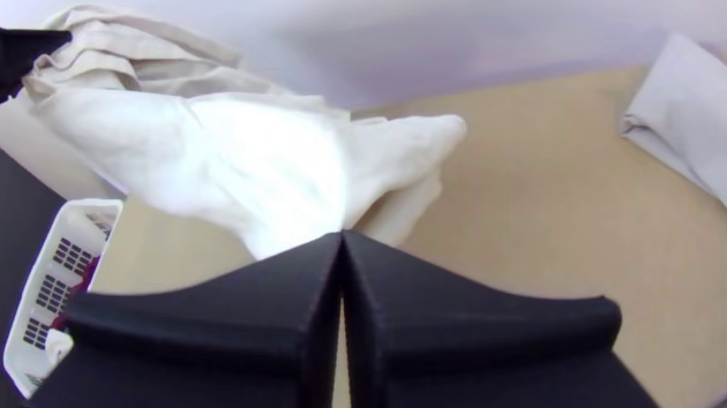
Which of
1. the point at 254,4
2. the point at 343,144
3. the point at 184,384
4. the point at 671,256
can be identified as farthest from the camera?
the point at 254,4

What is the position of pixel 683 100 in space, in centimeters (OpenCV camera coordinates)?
(35.3, -9.3, 31.8)

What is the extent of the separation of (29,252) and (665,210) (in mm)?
1945

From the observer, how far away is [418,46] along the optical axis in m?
0.565

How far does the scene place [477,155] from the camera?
467 mm

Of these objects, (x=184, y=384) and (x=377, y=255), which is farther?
(x=377, y=255)

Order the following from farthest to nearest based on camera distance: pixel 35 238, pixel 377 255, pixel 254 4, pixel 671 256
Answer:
1. pixel 35 238
2. pixel 254 4
3. pixel 671 256
4. pixel 377 255

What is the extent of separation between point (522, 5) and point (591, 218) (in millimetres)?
304

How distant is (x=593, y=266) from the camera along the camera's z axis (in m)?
0.345

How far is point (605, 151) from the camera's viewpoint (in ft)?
1.282

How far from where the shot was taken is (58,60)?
238 millimetres

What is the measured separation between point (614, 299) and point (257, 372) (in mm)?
385

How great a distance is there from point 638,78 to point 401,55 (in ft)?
1.184

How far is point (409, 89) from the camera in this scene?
650mm

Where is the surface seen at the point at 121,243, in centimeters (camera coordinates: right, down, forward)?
(-48.1, 9.8, 69.1)

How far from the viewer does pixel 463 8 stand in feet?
1.608

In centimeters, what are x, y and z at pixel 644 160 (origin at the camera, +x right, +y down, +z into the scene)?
(31.5, -3.4, 36.2)

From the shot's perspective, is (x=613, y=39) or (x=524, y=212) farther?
(x=613, y=39)

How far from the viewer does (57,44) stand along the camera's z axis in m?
0.235

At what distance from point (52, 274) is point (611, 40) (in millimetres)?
1420

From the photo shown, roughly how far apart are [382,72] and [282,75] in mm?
180

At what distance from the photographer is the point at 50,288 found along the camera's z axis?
870 mm
